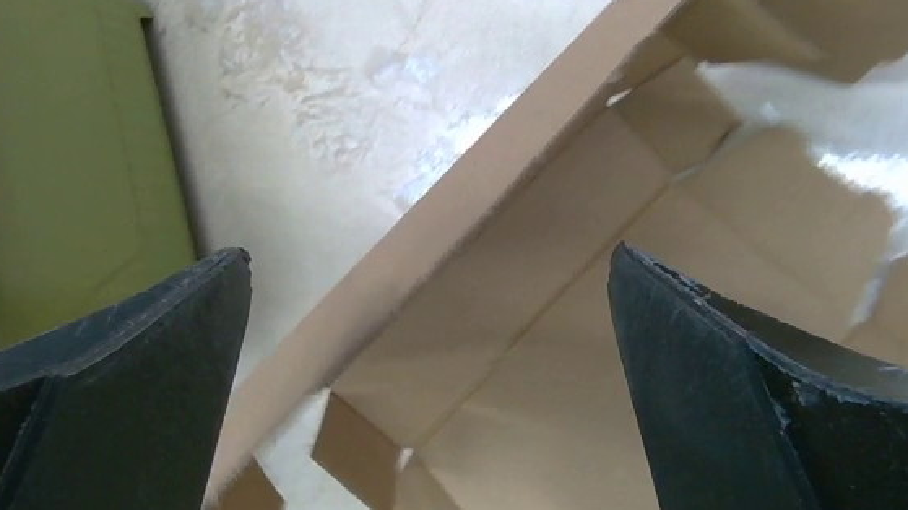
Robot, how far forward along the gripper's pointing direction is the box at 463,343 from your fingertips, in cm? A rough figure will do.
5 cm
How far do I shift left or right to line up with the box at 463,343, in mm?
right 16 mm
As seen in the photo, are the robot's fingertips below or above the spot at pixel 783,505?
above
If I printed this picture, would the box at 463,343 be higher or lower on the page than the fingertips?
lower
